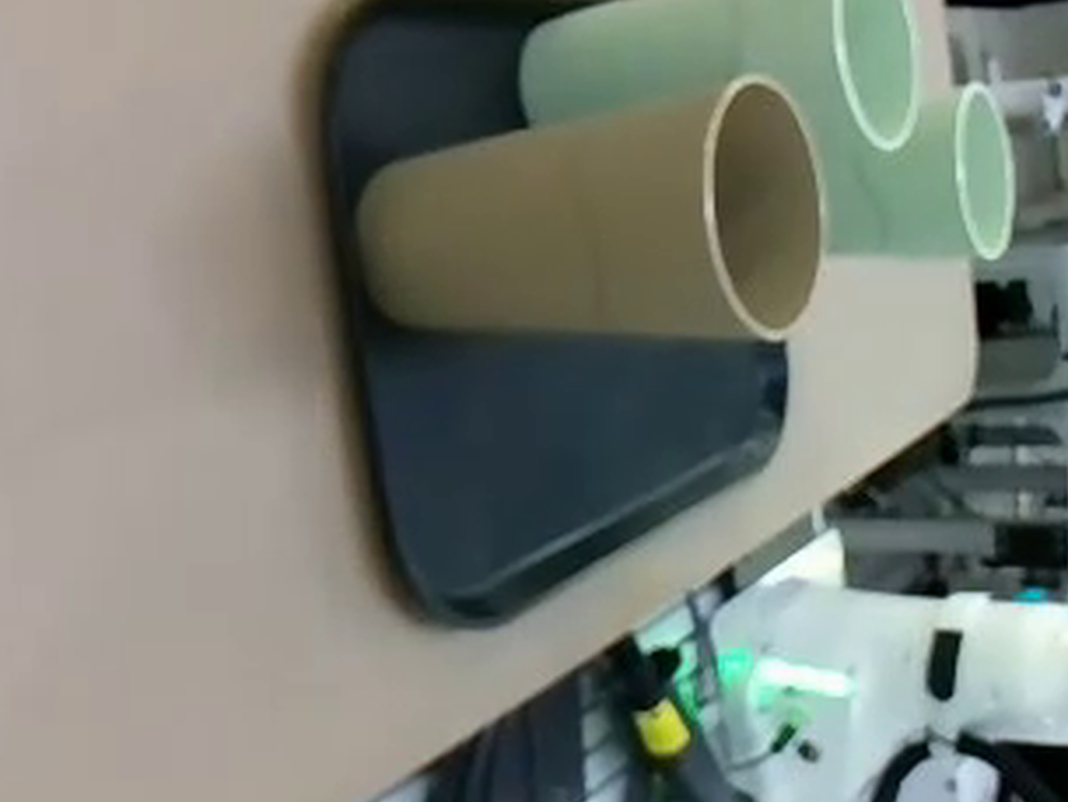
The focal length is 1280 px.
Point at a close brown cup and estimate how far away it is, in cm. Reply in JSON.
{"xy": [663, 215], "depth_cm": 38.4}
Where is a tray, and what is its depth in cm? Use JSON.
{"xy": [523, 457], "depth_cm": 55.5}
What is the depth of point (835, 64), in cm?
46.6
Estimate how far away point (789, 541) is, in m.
1.06
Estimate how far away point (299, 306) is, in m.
0.44
